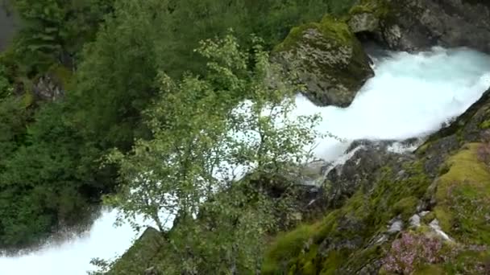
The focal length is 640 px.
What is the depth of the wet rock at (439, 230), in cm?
855.5
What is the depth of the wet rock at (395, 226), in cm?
937.5
